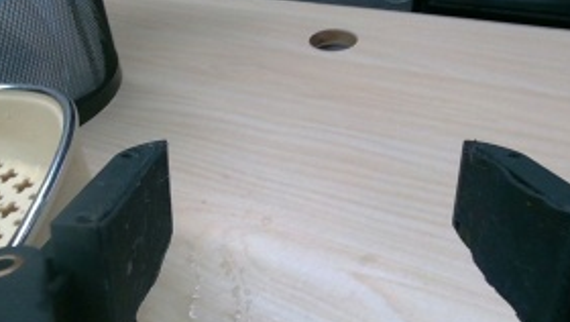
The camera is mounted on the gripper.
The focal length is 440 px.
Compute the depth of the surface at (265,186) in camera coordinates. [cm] Approximately 30.4 centimetres.
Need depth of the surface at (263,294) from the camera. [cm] Somewhere near 24.4 centimetres.
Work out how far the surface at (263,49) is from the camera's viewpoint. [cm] 44.9 centimetres, roughly.
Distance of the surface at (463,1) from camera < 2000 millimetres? Yes
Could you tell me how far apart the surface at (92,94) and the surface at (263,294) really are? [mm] The distance is about 244 millimetres.
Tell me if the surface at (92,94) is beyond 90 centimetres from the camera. No
